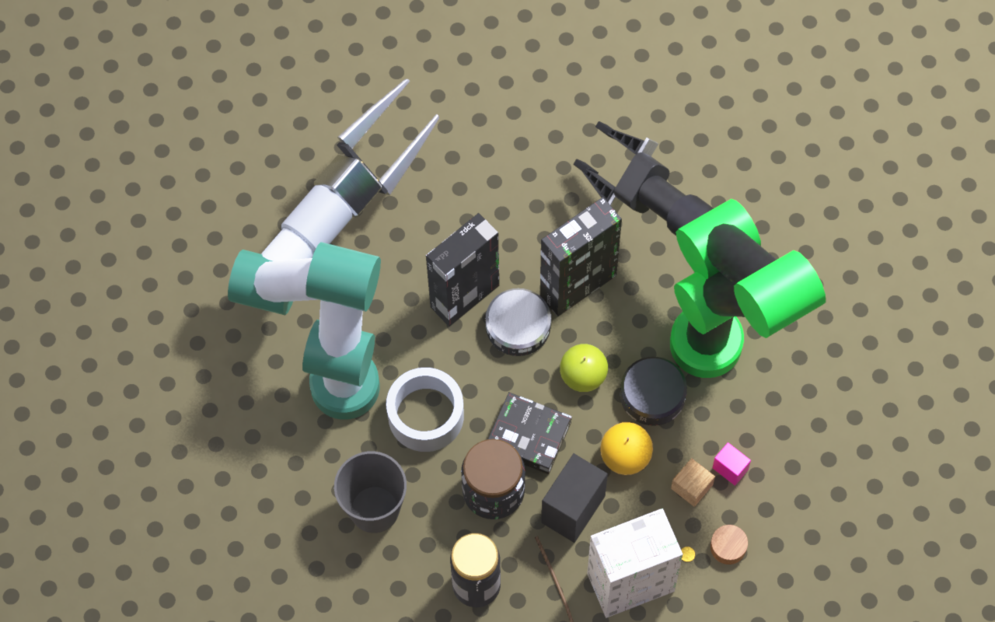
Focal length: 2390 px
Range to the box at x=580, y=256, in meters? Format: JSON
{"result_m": 3.01}
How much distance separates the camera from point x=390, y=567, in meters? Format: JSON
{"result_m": 3.02}
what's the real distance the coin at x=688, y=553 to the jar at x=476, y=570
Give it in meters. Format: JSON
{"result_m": 0.30}
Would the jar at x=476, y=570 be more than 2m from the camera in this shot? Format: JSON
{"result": true}
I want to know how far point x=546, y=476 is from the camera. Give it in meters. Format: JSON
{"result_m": 3.06}
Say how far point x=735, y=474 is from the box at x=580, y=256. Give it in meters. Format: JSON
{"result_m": 0.34}
